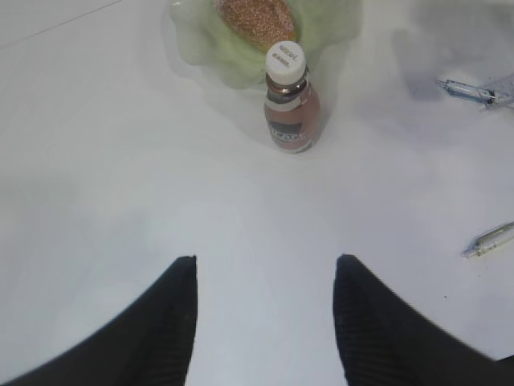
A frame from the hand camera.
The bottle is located 25.8 centimeters from the end effector's fingertips.
